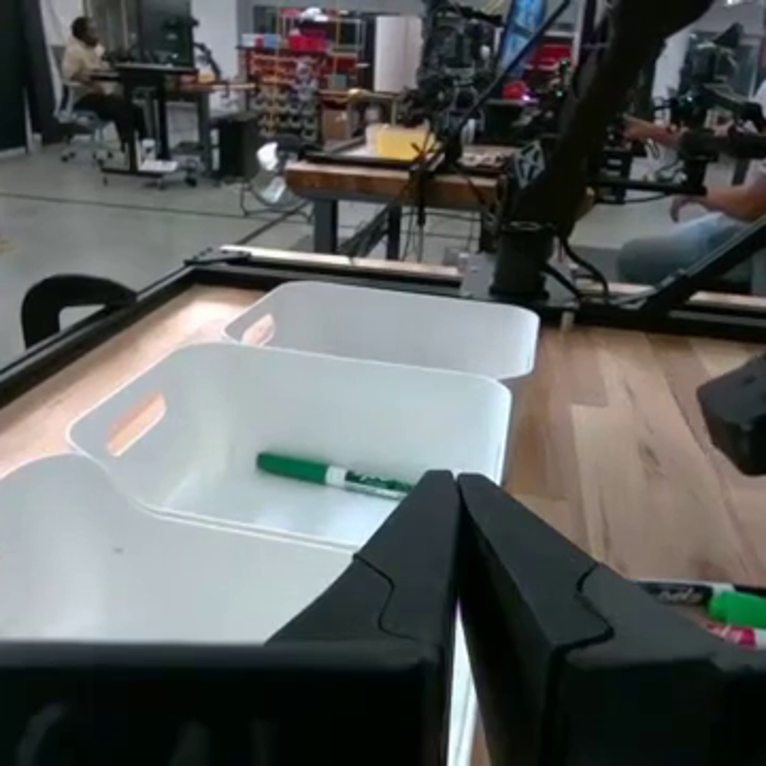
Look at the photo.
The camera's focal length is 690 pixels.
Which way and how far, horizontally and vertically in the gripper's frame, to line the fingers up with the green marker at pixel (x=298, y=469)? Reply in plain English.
It's 75 mm to the left and 133 mm down.
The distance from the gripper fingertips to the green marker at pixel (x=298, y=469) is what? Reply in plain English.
The gap is 319 mm.
